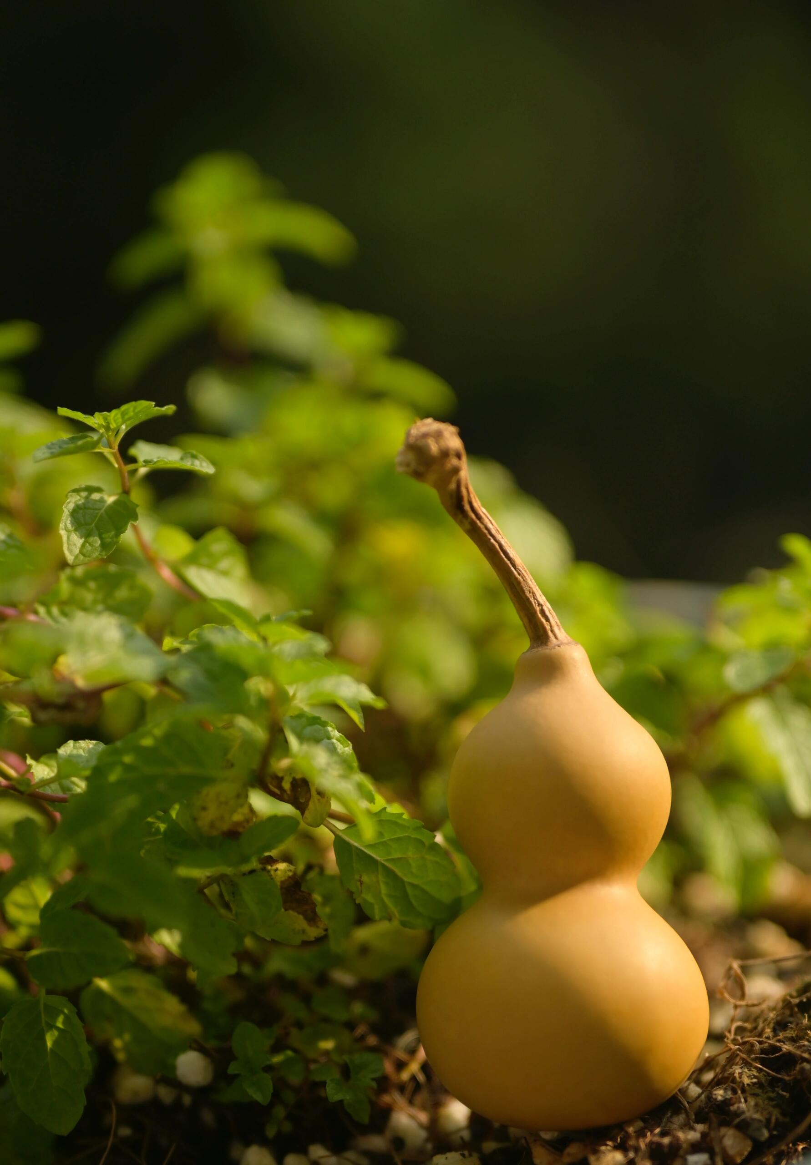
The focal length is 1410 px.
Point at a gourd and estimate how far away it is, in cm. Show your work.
Location: (555, 880)
Endpoints: (450, 425), (584, 1124)
Apparent size = √((584 - 450)² + (1124 - 425)²) = 712 px
True size ≈ 11.3 cm
Distance = focal length · true size / apparent size = 1410 · 11.3 / 712 = 22.4 cm
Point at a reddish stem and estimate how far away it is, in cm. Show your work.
Location: (146, 545)
Endpoints: (112, 450), (192, 601)
Apparent size = √((192 - 112)² + (601 - 450)²) = 171 px
True size ≈ 3.3 cm
Distance = focal length · true size / apparent size = 1410 · 3.3 / 171 = 27.2 cm
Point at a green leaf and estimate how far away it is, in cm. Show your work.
Location: (144, 778)
Endpoints: (63, 830), (224, 731)
Apparent size = √((224 - 63)² + (830 - 731)²) = 189 px
True size ≈ 2.7 cm
Distance = focal length · true size / apparent size = 1410 · 2.7 / 189 = 20.1 cm
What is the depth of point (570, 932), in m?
0.221
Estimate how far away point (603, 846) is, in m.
0.224
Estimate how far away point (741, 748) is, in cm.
36.1
